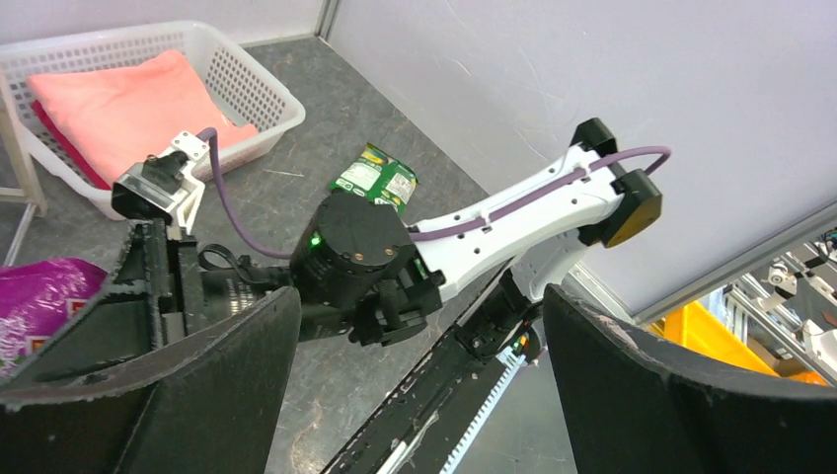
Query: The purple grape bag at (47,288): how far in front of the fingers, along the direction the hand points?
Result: approximately 0.037 m
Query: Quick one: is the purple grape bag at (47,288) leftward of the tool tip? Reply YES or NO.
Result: YES
